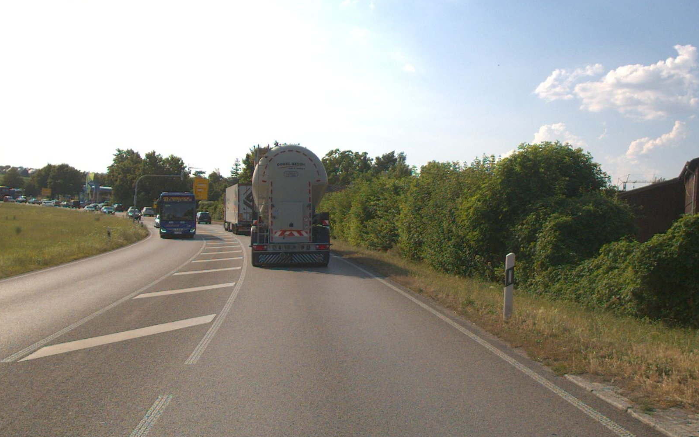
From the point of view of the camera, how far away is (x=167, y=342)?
8.67 metres

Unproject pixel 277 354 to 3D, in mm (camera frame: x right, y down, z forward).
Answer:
(-817, 1477, 7979)

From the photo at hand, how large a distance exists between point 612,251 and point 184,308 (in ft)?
27.7

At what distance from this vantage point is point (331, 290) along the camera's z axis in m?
15.3

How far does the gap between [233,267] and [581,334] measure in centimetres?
1448

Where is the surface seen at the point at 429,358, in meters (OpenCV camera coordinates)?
(0.90, 1.50, 7.91)

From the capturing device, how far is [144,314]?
1116 cm

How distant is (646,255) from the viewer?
11.4m

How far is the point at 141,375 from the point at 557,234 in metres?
11.1

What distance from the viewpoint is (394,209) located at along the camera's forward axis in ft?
105

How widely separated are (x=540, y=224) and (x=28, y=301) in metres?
11.1

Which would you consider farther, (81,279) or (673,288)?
(81,279)

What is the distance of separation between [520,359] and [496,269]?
10273mm

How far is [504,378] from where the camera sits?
22.9 ft

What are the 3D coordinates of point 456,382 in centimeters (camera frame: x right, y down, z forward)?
(105, 153, 689)

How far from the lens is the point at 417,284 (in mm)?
16072

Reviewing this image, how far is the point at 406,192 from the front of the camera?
30.8 metres

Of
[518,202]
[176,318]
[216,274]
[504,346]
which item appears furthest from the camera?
[216,274]

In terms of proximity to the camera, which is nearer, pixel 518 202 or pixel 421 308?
pixel 421 308

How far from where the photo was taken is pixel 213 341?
8.81m

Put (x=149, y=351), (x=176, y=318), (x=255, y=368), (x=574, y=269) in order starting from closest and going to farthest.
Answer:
(x=255, y=368) → (x=149, y=351) → (x=176, y=318) → (x=574, y=269)

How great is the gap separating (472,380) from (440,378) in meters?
0.31

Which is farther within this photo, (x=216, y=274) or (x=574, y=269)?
(x=216, y=274)
